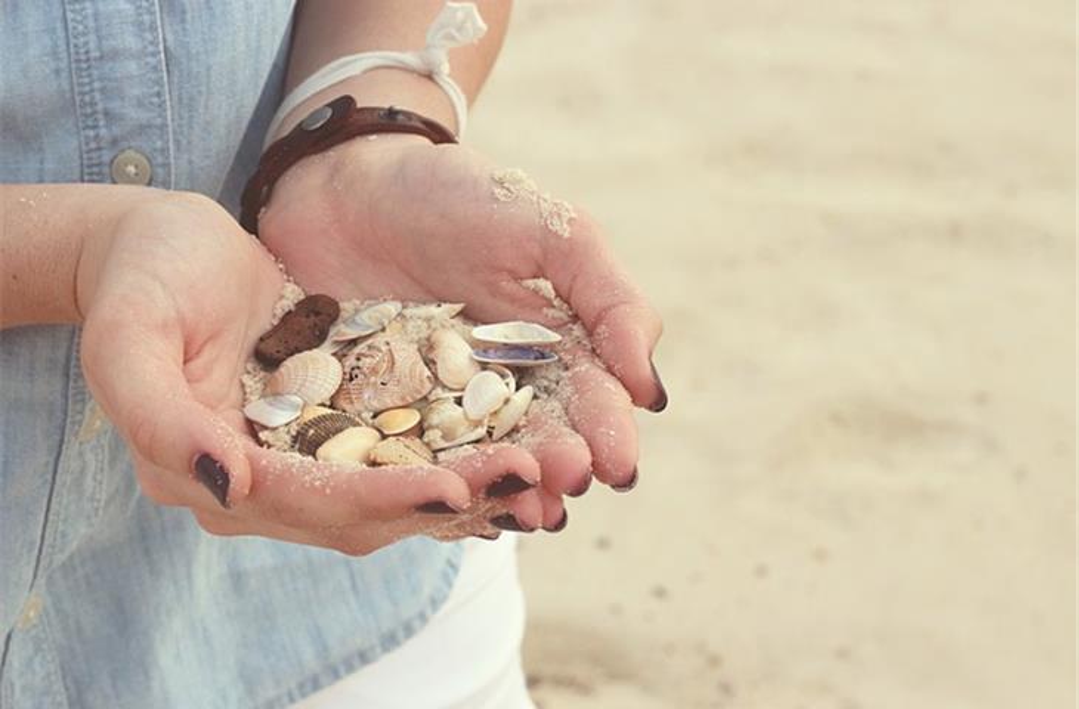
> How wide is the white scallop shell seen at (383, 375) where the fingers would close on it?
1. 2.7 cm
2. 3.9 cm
1. 2.7 cm
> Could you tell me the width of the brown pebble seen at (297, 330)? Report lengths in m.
0.013 m
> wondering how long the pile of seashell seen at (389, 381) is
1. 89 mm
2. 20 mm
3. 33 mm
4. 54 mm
1. 89 mm
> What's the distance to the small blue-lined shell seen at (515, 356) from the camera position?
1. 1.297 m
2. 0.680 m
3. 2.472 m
2. 0.680 m
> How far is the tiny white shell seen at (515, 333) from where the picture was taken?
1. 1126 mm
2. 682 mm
2. 682 mm
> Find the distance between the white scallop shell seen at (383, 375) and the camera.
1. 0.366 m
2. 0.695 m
2. 0.695 m
